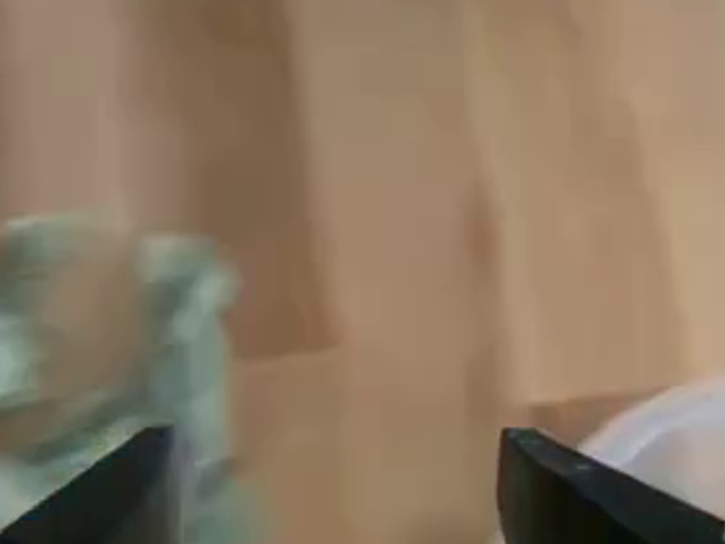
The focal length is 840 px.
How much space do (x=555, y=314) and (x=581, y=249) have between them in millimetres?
19

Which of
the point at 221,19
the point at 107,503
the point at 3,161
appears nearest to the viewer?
the point at 107,503

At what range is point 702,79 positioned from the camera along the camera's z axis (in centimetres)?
24.0

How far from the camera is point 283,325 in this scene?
19.9 centimetres

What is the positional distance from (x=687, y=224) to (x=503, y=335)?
5.9cm

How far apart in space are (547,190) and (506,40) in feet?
0.14

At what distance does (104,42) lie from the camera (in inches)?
8.03

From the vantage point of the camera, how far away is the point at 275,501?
190 mm

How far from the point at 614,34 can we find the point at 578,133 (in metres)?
0.03

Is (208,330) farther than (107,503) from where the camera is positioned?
Yes

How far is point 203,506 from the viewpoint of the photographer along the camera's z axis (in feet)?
0.61

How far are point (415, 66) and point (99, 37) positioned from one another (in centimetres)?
8.0

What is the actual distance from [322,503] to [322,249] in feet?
0.20

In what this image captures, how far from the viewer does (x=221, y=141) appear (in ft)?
0.67

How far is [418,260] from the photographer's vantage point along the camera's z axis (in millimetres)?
210

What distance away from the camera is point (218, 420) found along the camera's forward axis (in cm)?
19.0

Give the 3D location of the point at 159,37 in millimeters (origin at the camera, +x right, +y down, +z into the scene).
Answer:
(-51, -58, 208)

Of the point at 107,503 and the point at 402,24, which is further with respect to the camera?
the point at 402,24

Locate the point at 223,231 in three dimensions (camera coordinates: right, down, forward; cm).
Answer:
(-3.4, -1.0, 20.1)

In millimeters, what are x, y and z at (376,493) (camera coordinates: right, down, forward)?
(3, 52, 196)

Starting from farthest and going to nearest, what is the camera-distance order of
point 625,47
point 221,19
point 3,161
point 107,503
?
point 625,47 → point 221,19 → point 3,161 → point 107,503

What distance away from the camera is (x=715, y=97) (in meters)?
0.24
